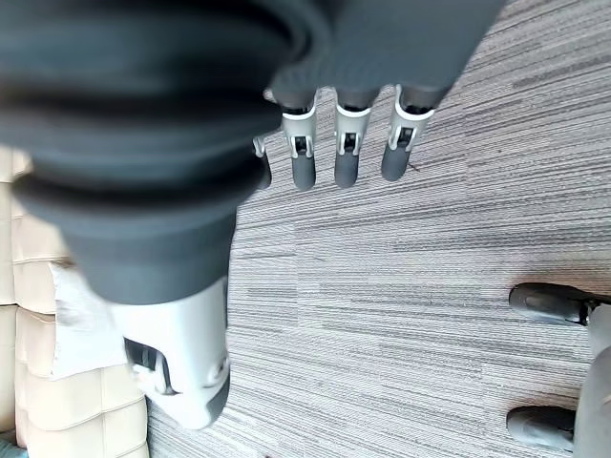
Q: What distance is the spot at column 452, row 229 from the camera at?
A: 62.7 cm
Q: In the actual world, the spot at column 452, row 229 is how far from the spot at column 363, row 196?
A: 21.4 cm
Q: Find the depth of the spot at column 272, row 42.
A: 5.9 cm
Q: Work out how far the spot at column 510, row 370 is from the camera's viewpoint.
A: 56.8 cm
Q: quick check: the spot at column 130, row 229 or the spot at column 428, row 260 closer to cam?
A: the spot at column 130, row 229
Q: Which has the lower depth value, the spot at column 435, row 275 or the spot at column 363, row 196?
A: the spot at column 435, row 275
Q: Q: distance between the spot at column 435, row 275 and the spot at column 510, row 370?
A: 21.2 cm
